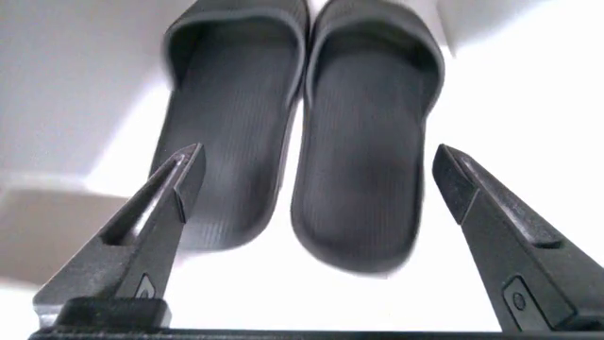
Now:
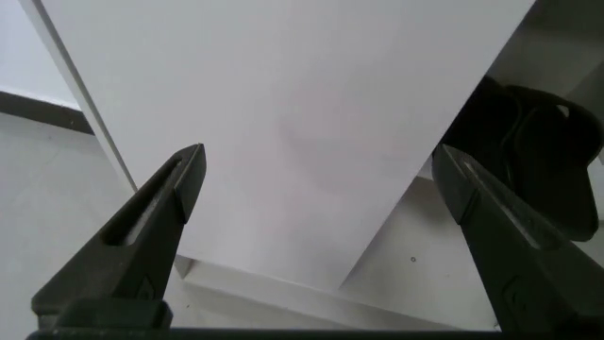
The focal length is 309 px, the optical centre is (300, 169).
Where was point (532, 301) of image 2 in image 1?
on the gripper
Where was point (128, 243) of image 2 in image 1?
on the gripper
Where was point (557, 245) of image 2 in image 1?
on the gripper
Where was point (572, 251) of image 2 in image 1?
on the gripper
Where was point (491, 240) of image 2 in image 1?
on the gripper
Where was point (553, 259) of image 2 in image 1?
on the gripper
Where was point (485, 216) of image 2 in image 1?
on the gripper
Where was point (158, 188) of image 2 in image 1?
on the gripper
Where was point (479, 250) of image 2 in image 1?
on the gripper
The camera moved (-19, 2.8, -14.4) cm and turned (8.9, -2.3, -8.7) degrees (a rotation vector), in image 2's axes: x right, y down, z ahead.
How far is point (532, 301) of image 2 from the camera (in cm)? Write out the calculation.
In image 1: it moves with the camera, so can't triangulate
Depth by eye ≈ 7.1 cm
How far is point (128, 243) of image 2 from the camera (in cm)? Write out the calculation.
In image 1: it moves with the camera, so can't triangulate
Depth by eye ≈ 7.8 cm
